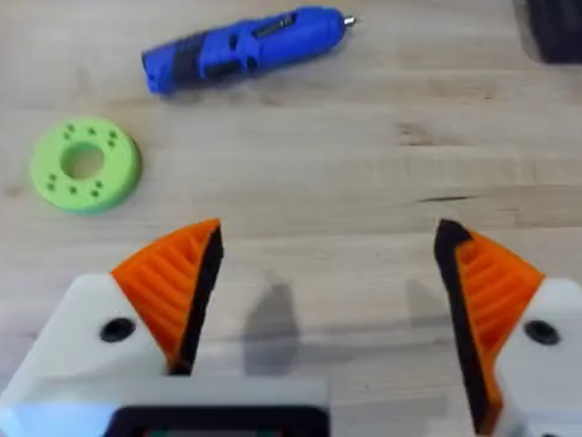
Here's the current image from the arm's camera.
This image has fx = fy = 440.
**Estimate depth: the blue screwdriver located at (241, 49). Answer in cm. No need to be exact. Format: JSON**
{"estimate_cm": 43}

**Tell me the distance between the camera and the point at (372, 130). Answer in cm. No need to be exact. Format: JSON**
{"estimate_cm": 45}

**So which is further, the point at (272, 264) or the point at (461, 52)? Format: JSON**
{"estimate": "point at (461, 52)"}

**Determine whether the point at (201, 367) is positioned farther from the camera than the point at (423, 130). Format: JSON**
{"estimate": false}

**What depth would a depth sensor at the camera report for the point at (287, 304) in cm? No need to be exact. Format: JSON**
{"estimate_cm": 40}

